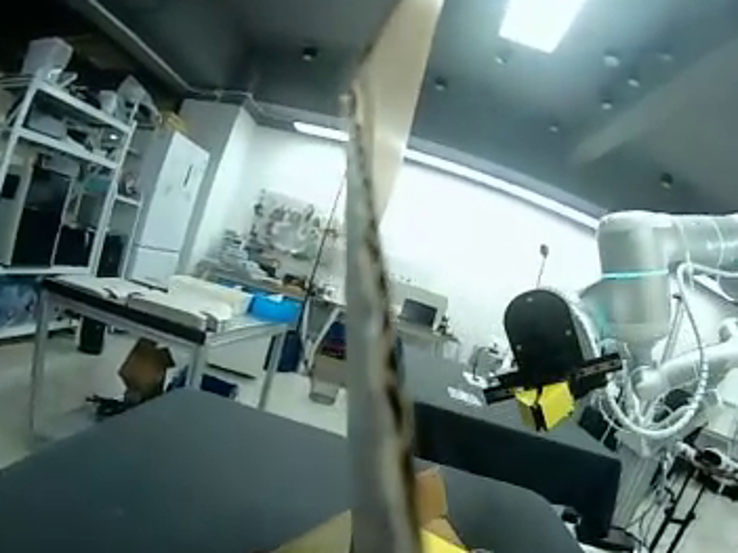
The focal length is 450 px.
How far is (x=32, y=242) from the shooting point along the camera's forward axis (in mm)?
2252

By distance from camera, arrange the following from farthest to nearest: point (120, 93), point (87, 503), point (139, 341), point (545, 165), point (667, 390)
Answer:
point (545, 165) > point (120, 93) > point (139, 341) > point (667, 390) > point (87, 503)

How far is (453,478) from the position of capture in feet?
2.20

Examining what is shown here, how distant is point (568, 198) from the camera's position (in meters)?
4.34

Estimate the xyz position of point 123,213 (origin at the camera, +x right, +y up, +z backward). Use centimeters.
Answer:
(-208.2, 62.2, -336.7)

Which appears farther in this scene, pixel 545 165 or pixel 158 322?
pixel 545 165

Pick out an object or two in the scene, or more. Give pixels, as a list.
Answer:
- cardboard (379, 364)

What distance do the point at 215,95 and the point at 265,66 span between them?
67.5cm

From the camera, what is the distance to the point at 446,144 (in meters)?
4.47

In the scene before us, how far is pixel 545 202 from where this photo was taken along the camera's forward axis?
4.52 m

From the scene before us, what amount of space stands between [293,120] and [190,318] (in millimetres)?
3937

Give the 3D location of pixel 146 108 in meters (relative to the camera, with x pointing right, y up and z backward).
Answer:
(-1.788, 1.461, -3.137)

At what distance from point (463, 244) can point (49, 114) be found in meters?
4.08

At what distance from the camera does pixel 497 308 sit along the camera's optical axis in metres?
4.72

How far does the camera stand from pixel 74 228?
2.72 meters

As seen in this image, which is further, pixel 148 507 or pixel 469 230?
pixel 469 230

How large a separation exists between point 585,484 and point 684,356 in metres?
0.58

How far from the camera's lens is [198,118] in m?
4.42
